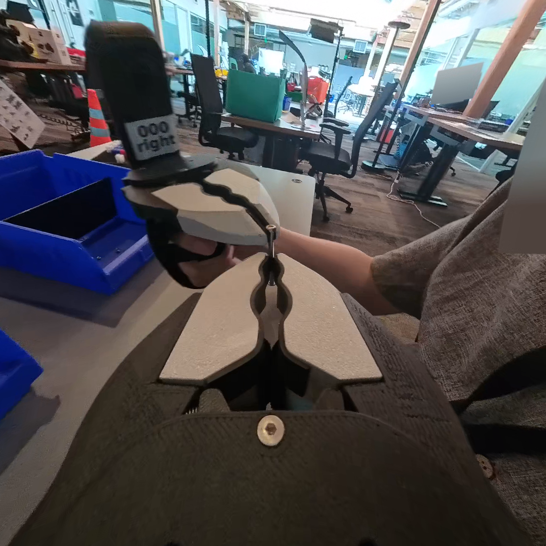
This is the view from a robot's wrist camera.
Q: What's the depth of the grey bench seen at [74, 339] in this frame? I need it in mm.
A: approximately 272 millimetres
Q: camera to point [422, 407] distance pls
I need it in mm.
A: approximately 57 millimetres
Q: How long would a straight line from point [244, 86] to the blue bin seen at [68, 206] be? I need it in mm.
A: approximately 1810 millimetres
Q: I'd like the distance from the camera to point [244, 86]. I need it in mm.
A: approximately 1667 millimetres
